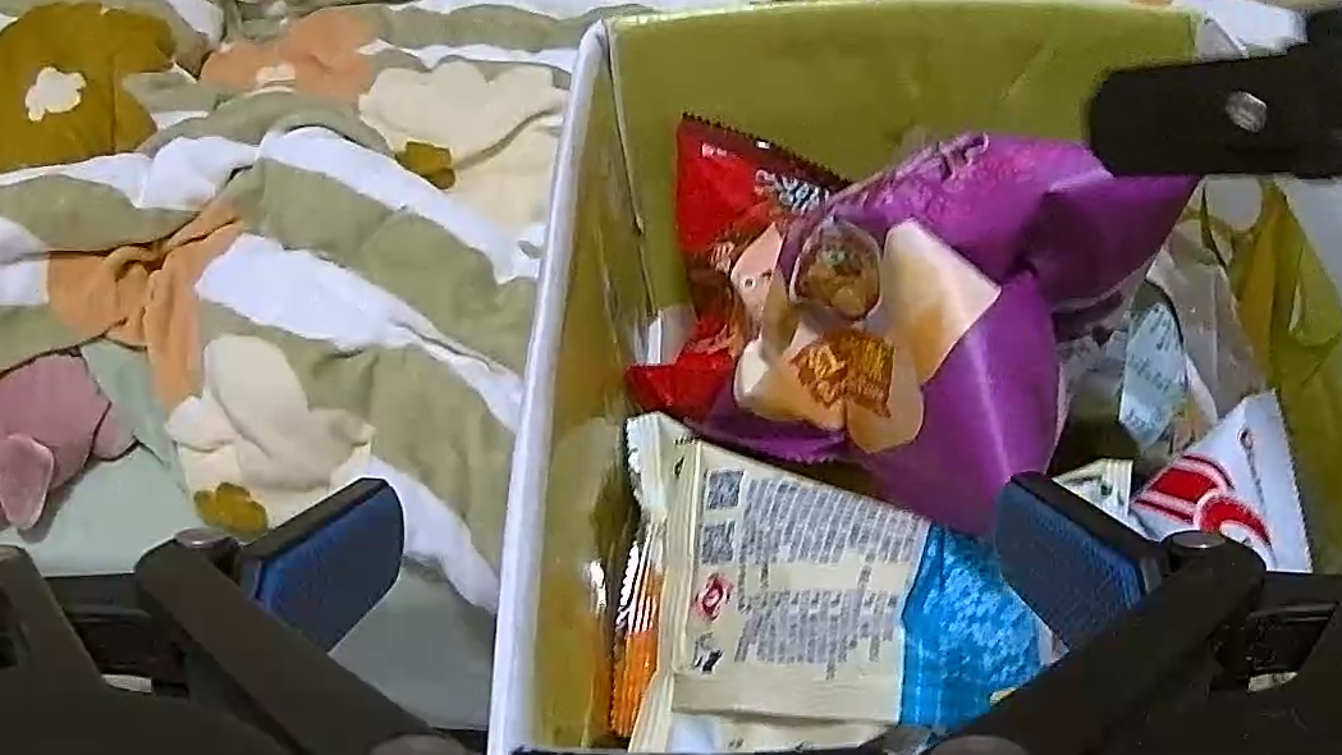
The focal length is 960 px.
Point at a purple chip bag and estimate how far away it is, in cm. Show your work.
Position in the image: (930, 289)
Edges: (869, 468), (1024, 139)
Span in the image = √((1024 − 869)² + (468 − 139)²) = 364 px
Actual span ≈ 8.2 cm
Distance = focal length × actual span / span in the image = 960 × 8.2 / 364 = 21.6 cm
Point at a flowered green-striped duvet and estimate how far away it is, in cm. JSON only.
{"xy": [241, 128], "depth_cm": 67.9}
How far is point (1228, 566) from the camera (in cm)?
8.6
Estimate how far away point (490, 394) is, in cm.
54.9
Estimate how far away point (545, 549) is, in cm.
19.0
